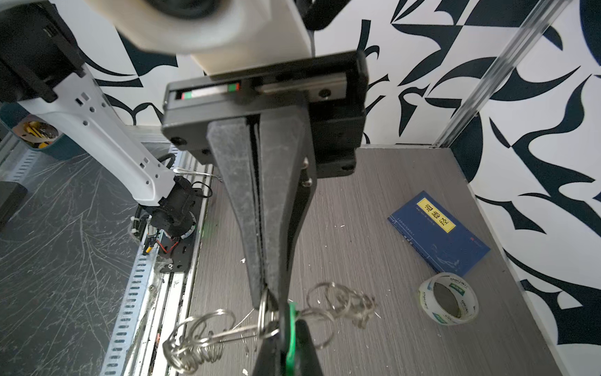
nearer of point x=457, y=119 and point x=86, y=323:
Point x=86, y=323
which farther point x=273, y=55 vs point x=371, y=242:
Point x=371, y=242
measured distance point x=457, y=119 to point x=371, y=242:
0.47 metres
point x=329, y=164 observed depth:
0.14 metres
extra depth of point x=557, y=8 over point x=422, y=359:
0.08 metres
